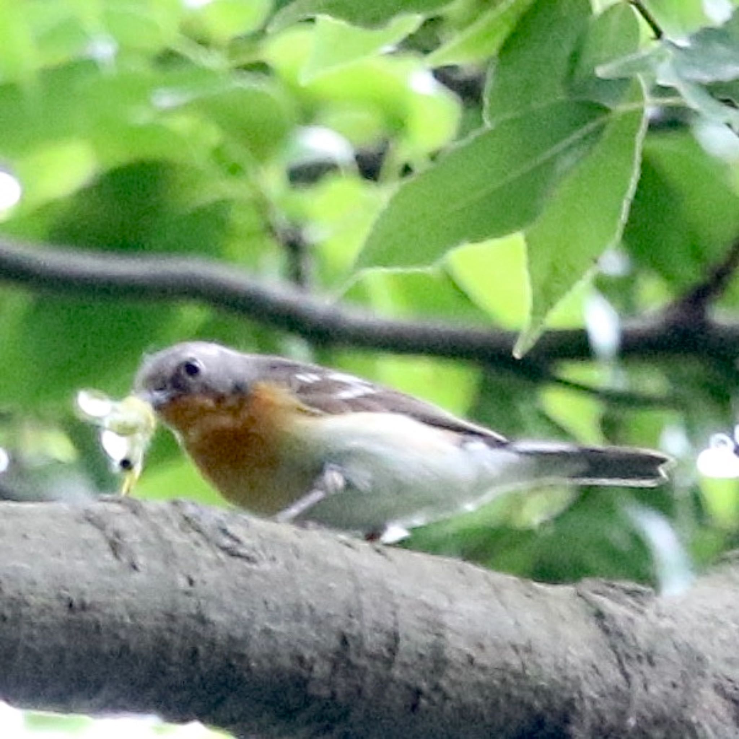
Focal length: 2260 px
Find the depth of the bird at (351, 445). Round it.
Its depth is about 55 centimetres.
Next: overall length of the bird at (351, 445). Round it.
Looks like 13 centimetres.
